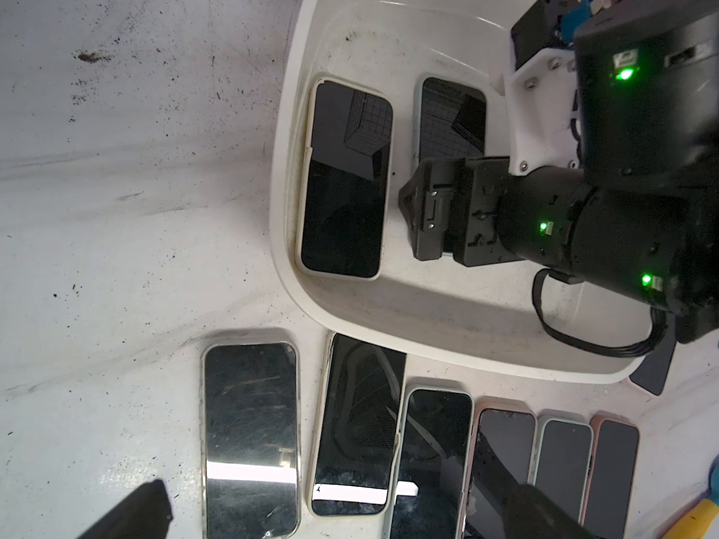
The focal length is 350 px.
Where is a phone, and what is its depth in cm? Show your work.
Position in the image: (361, 404)
Endpoints: (319, 423), (396, 433)
Size in the image = √((396 - 319)² + (433 - 423)²) = 78 px
Physical size ≈ 7.0 cm
Distance from the camera = focal length · physical size / size in the image = 350 · 7.0 / 78 = 31.4 cm
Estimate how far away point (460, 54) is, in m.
0.32
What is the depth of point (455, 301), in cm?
33.9
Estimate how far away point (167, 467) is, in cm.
26.6
